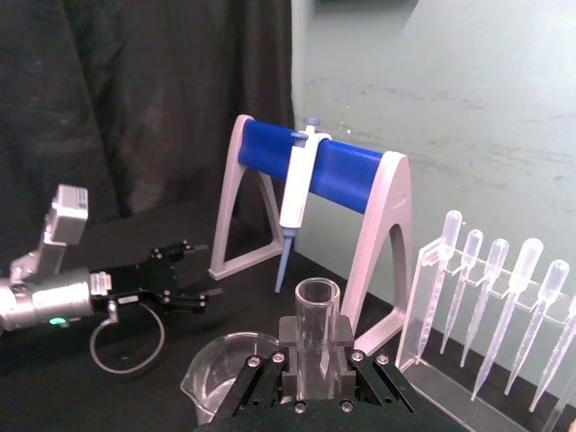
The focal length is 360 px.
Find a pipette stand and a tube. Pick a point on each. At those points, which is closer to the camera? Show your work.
Pipette stand: at (364, 180), depth ≈ 39.5 cm
Tube: at (317, 292), depth ≈ 14.5 cm
Comparison: 14.5 < 39.5
Closer: tube
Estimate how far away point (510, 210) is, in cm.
66.7
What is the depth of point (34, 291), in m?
0.371
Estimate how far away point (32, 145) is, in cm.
66.9
